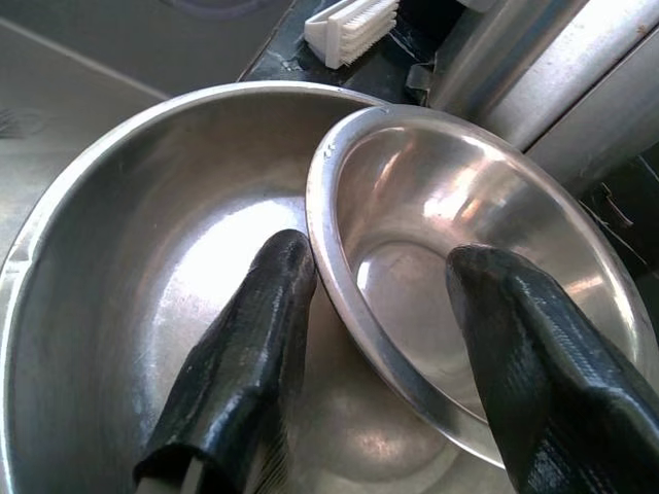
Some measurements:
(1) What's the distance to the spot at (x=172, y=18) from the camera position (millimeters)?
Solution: Its depth is about 406 millimeters.
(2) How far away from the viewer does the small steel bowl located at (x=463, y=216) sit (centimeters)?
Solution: Around 16.1 centimeters.
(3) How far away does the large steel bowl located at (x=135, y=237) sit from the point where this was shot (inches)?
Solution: 4.6 inches, roughly.
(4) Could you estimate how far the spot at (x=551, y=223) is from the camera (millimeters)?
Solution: Looks like 154 millimeters.
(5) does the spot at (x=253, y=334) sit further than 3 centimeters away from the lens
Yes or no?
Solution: Yes.
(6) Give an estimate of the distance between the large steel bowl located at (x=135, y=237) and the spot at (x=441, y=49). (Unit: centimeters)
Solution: Roughly 21.7 centimeters.
